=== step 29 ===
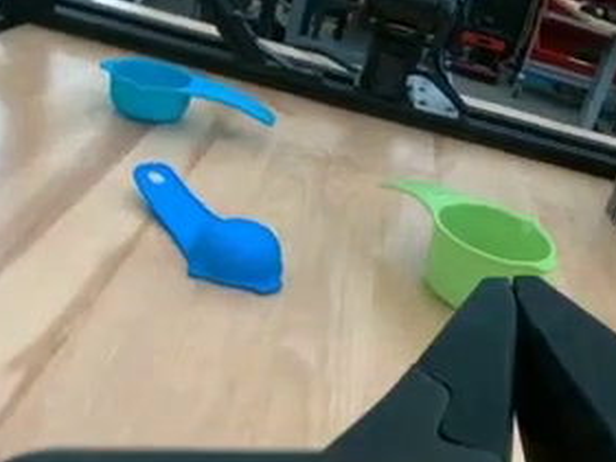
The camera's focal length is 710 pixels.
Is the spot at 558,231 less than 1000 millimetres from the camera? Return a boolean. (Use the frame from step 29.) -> True
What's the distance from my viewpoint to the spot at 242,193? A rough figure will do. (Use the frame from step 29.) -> 525 millimetres
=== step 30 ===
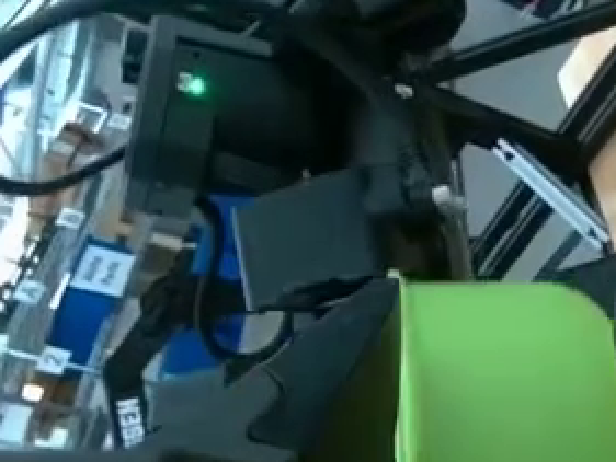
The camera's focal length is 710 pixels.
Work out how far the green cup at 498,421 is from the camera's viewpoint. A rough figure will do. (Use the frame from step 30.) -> 125 millimetres
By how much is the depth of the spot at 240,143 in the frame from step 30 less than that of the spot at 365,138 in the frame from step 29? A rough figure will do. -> 412 millimetres
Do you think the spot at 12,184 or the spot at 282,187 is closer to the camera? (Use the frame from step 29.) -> The spot at 12,184
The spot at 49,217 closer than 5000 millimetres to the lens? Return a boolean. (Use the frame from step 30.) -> True
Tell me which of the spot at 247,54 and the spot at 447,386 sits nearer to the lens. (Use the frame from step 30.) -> The spot at 447,386
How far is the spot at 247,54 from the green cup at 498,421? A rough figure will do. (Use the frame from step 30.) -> 203 millimetres
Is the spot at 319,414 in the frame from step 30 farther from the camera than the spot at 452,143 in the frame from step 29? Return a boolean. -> False
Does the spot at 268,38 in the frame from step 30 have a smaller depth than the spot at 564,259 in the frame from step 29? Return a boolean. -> True
